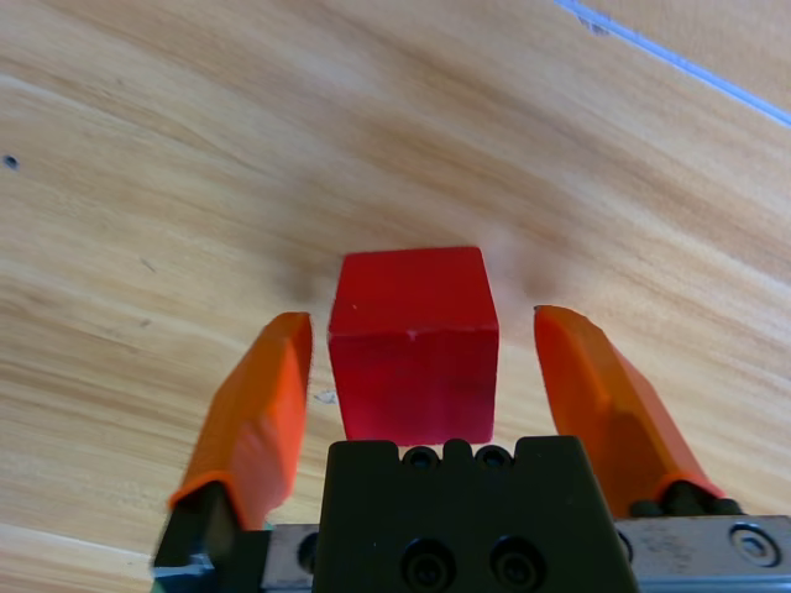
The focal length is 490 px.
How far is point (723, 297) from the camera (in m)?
0.15
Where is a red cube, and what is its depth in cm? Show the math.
Position in the image: (413, 347)
Opposite edges: (329, 350), (498, 344)
Span in the image = √((498 - 329)² + (350 - 344)²) = 169 px
Actual span ≈ 3.8 cm
Depth = focal length × actual span / span in the image = 490 × 3.8 / 169 = 11.0 cm
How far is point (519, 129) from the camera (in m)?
0.12
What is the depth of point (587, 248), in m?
0.14
